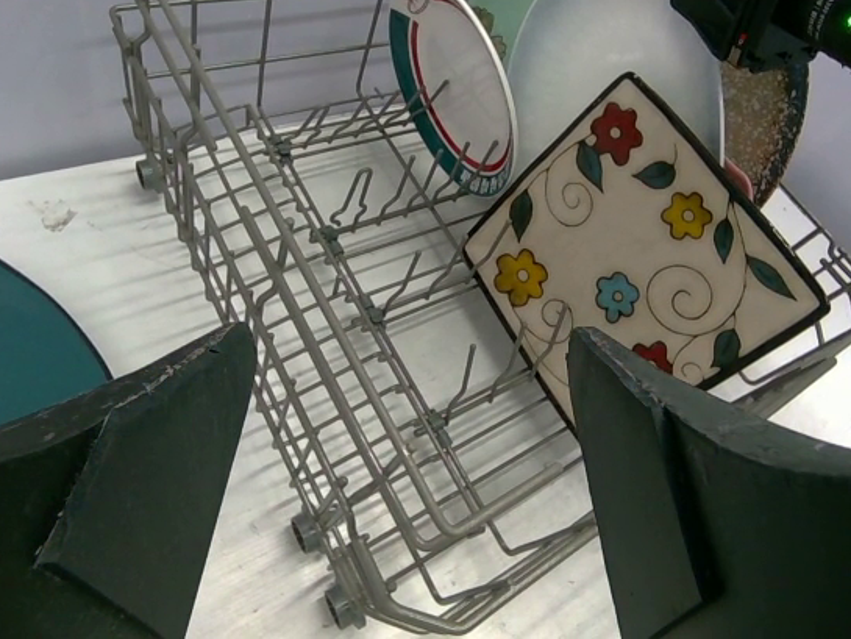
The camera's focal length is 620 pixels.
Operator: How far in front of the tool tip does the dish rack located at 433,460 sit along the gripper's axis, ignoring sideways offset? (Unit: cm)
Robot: 9.7 cm.
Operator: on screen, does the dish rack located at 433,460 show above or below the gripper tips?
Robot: Below.
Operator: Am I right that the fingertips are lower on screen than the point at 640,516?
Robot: No.
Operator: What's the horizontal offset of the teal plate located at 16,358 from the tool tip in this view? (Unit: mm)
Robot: 288 mm left.
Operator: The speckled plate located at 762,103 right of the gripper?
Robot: Yes.
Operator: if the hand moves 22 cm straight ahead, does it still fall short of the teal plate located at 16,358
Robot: No.
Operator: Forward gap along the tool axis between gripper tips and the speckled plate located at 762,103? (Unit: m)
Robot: 0.314 m.
